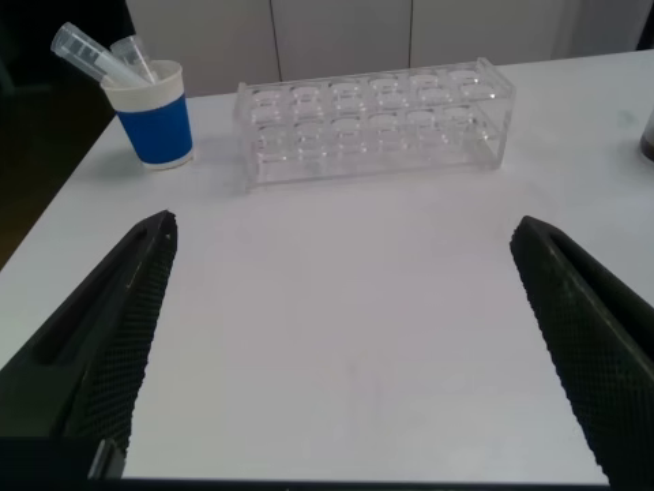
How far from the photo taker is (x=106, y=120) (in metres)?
2.45

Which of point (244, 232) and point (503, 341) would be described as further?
point (244, 232)

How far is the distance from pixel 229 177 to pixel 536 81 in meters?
0.40

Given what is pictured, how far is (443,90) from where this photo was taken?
392mm

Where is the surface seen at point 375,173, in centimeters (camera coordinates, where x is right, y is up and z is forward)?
(4.5, 6.7, 41.9)

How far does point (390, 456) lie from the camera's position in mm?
224

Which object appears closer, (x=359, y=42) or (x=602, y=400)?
(x=602, y=400)

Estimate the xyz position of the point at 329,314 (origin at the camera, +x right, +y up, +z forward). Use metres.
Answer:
(0.001, -0.046, 0.296)

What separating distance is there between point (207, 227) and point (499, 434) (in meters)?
0.27

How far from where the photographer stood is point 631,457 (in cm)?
7.7

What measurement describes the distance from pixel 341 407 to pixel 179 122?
1.067 ft

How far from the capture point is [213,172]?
44.4 cm

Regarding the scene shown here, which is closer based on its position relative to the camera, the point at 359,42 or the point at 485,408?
the point at 485,408

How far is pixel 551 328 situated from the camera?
0.10 m

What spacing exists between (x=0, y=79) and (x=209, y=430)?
3.68 meters

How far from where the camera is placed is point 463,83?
397 mm

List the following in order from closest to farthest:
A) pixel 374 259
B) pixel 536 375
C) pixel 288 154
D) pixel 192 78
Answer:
pixel 536 375 < pixel 374 259 < pixel 288 154 < pixel 192 78

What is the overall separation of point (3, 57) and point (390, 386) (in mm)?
3714

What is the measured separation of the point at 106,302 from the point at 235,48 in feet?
4.25

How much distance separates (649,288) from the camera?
11.78 inches

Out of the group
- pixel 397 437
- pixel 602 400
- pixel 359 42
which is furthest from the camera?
pixel 359 42

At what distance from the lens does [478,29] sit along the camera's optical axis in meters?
1.18

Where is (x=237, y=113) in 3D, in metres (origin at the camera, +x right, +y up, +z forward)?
(-0.078, 0.114, 0.379)
